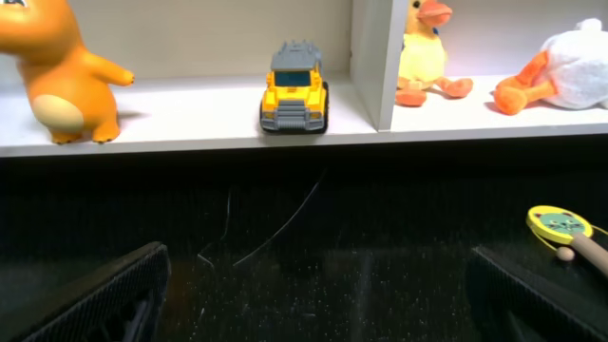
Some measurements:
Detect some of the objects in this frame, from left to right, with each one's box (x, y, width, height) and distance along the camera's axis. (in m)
1. orange dinosaur figure: [0, 0, 134, 144]; 0.258 m
2. yellow toy truck: [259, 41, 70, 92]; 0.271 m
3. yellow duck plush: [395, 0, 78, 106]; 0.340 m
4. white plush toy: [494, 19, 114, 96]; 0.288 m

